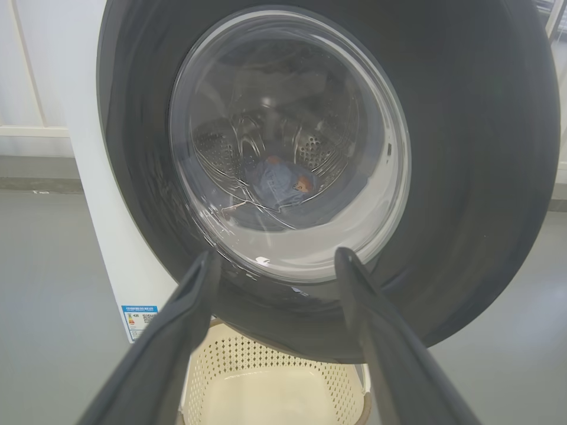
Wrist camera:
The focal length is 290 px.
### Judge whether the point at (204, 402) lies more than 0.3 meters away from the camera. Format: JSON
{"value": true}

